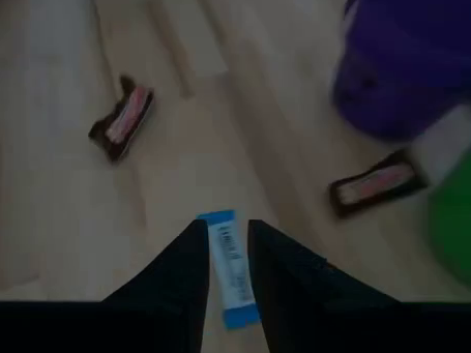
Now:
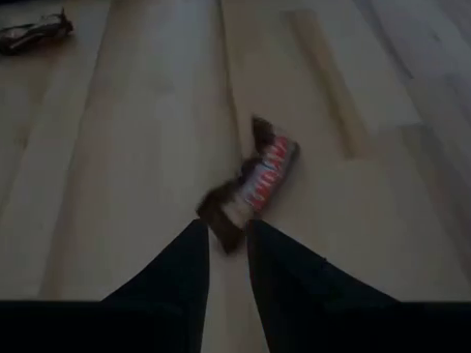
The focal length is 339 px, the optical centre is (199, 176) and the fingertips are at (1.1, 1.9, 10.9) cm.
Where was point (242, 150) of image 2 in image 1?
[116, 94]
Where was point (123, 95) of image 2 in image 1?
[20, 66]
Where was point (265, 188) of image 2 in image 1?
[132, 118]
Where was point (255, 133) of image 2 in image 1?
[123, 85]
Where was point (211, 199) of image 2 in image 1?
[98, 128]
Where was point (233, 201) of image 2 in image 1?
[111, 127]
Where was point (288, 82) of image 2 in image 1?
[145, 49]
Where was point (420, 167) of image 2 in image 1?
[227, 98]
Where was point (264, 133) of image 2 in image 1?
[129, 85]
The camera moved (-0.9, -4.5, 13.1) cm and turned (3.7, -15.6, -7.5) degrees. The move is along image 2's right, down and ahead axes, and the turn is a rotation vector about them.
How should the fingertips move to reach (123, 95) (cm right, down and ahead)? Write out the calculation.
In image 1: (20, 66)
Lens distortion: small, but there's too little parallax to triangulate reliably
Depth by eye: about 31.2 cm
Right of the camera = (x - centre x) * depth / focal length = (123 - 199) * 31.2 / 339 = -7.0 cm
Down from the camera = (y - centre y) * depth / focal length = (95 - 176) * 31.2 / 339 = -7.5 cm
From the fingertips = (right, down, depth) - fingertips = (-7.0, -7.5, 31.2) - (1.1, 1.9, 10.9) = (-8.1, -9.4, 20.3) cm
Would closing now pinch that exact spot? no
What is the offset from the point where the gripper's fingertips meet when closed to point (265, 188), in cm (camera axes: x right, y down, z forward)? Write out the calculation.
In image 1: (132, 118)
Lens distortion: small
With the camera's turn undone = (132, 118) rotated by (-3.7, 15.6, 7.5) degrees = (232, 139)
Parallax in y = 139 - 188 = -49 px
Pixels from centre = 139 - 176 = -37 px
Depth = (focal length * move down - pixels from centre * move ahead) / parallax = (339 * (-4.5) - (-37) * 13.1) / (-49) = (-1525.5 - (-484.7)) / (-49) = -1040.8 / (-49) = 21.2 cm
Right of the camera = (x - centre x) * depth / focal length = (265 - 199) * 21.2 / 339 = 4.1 cm
Down from the camera = (y - centre y) * depth / focal length = (188 - 176) * 21.2 / 339 = 0.8 cm
From the fingertips = (right, down, depth) - fingertips = (4.1, 0.8, 21.2) - (1.1, 1.9, 10.9) = (3.0, -1.1, 10.3) cm
Would closing now pinch that exact spot? no
